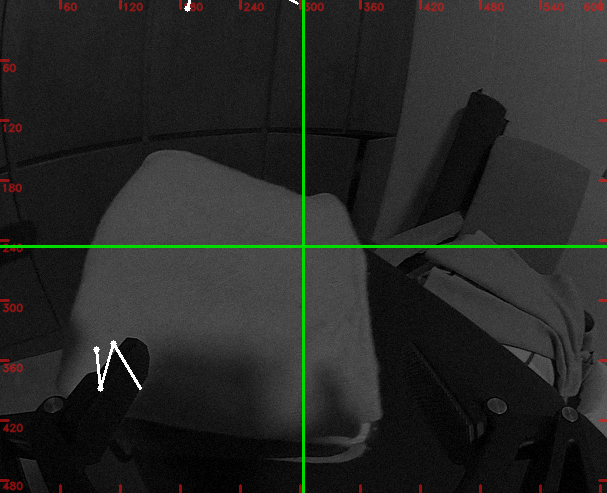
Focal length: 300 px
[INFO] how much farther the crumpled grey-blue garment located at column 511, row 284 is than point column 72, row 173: 92 millimeters.
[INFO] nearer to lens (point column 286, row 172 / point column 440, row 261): Point column 440, row 261.
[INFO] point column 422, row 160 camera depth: 1303 millimeters.
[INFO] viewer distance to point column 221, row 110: 750 millimeters.
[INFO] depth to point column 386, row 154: 1354 millimeters.
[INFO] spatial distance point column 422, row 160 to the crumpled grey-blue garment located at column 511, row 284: 810 millimeters.
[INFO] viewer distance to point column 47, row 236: 590 millimeters.
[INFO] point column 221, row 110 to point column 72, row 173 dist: 434 millimeters.
